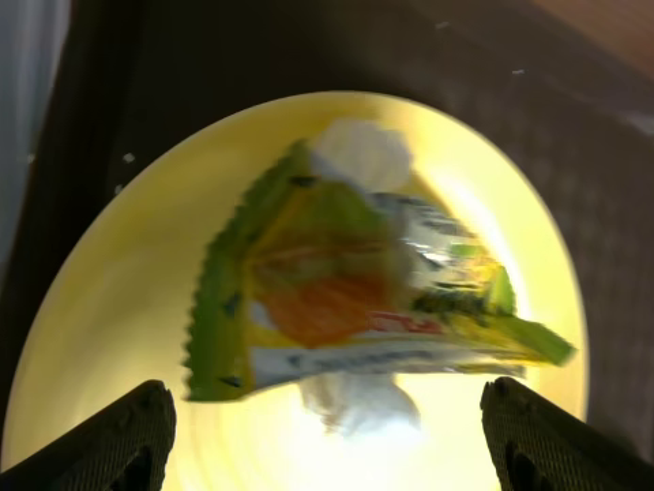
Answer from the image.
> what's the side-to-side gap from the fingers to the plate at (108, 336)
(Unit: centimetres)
Something like 5.3 centimetres left.
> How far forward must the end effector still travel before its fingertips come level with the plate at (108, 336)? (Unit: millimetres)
The plate at (108, 336): 18 millimetres.
